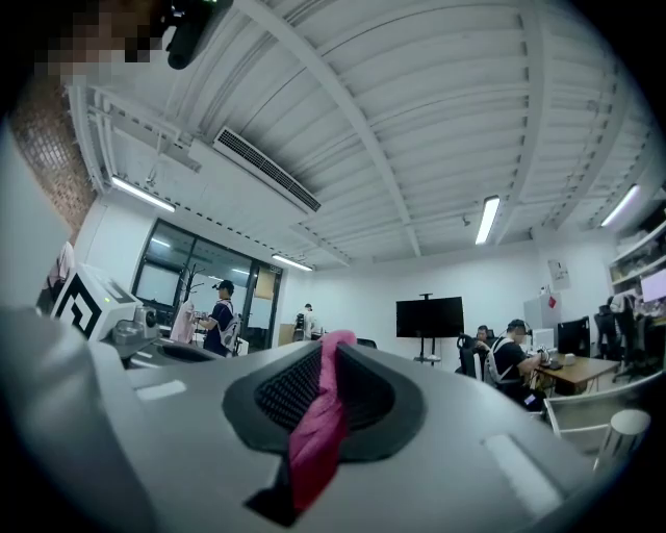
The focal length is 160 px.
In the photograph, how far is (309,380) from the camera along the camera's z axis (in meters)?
0.082

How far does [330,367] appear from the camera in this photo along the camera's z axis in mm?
99

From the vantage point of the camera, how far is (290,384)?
66mm
